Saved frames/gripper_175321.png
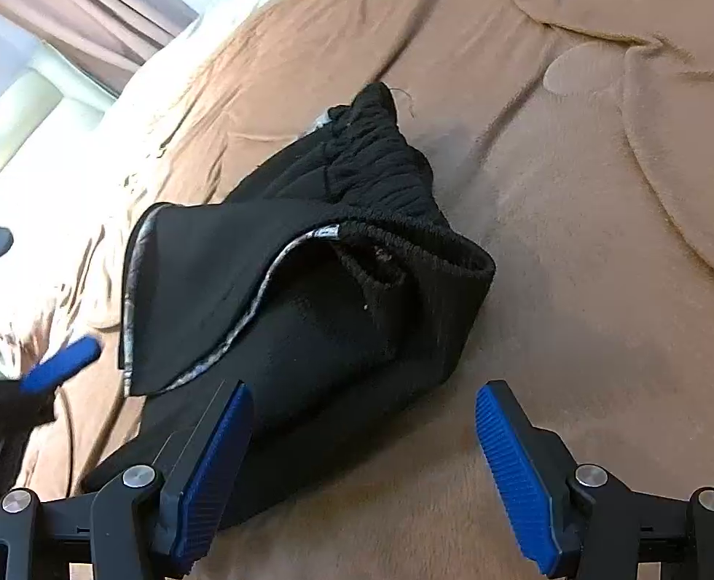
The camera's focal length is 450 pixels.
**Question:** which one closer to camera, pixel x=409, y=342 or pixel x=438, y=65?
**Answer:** Pixel x=409, y=342.

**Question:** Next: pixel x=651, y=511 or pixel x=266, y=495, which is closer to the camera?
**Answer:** Pixel x=651, y=511.

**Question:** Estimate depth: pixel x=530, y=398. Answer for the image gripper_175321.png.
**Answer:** ~0.167 m.

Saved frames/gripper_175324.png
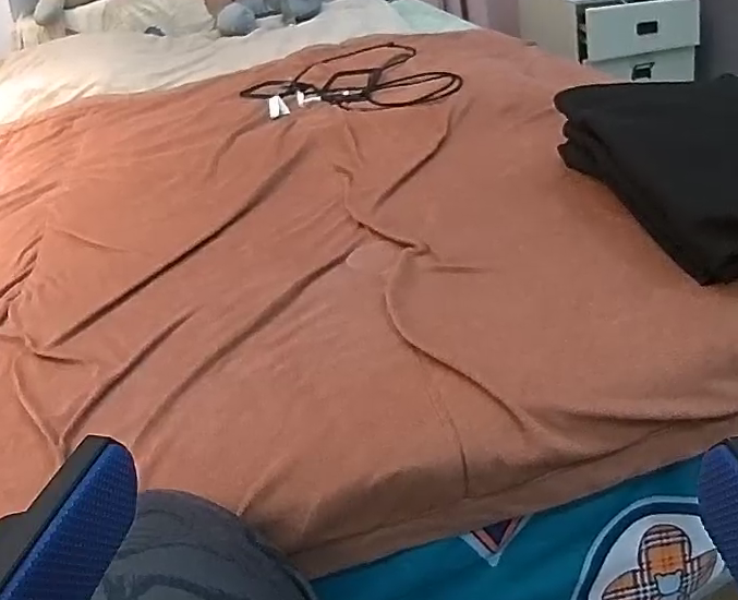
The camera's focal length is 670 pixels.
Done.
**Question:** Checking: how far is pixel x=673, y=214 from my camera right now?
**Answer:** ~0.403 m.

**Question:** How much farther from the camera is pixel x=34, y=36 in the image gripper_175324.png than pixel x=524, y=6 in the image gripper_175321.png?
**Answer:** 1.193 m.

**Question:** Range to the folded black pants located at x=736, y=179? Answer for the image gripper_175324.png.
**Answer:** ~0.397 m.

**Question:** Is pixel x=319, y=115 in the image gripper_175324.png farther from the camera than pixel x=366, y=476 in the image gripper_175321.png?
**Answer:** Yes.

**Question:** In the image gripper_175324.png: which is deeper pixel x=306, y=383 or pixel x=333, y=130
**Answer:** Pixel x=333, y=130.

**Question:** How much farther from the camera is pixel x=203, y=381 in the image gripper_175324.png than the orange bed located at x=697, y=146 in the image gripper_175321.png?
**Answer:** 0.248 m.

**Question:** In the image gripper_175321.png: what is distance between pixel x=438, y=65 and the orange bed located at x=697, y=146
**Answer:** ~0.209 m.

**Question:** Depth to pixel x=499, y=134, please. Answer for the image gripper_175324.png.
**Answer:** ~0.654 m.

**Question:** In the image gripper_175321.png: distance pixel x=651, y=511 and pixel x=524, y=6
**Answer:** ~0.341 m.

